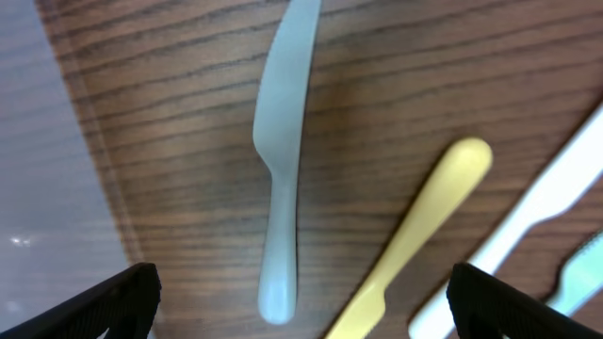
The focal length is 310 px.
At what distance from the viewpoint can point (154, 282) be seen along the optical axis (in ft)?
0.31

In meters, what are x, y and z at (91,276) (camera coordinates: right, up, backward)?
(-0.118, -0.062, -0.173)

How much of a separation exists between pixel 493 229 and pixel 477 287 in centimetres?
9.8

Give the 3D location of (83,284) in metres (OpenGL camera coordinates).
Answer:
(-0.125, -0.068, -0.175)

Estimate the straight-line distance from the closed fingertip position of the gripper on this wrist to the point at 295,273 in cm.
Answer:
8.0

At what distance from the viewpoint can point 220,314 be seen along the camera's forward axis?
183 mm

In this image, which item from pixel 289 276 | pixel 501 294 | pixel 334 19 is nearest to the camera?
pixel 501 294

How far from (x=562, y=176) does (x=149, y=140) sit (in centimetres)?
20.1

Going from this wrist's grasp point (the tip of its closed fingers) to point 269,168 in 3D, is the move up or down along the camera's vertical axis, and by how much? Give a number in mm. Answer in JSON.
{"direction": "up", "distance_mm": 35}

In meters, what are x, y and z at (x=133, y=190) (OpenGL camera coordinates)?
(-0.085, -0.012, -0.156)

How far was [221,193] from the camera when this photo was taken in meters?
0.16

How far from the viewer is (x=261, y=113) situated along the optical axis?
0.463 feet

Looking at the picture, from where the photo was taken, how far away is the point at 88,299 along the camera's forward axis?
6.8cm

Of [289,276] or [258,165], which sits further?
[289,276]

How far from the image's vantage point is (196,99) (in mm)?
139

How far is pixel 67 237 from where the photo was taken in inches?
6.48

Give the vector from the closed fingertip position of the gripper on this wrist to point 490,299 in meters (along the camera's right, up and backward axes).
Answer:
(0.047, 0.003, 0.021)

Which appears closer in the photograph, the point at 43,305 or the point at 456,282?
the point at 456,282

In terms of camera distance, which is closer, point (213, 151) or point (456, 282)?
point (456, 282)

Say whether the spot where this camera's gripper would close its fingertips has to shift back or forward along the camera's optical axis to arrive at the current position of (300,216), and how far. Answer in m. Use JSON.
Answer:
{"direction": "forward", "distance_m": 0.064}

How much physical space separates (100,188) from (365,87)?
14.1 centimetres

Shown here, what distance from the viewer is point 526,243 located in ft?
0.53

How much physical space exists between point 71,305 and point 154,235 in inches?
4.08

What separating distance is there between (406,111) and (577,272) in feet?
0.44

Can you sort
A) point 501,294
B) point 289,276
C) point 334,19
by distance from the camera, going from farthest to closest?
point 289,276
point 334,19
point 501,294

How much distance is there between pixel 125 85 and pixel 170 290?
11.6cm

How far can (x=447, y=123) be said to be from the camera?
0.14m
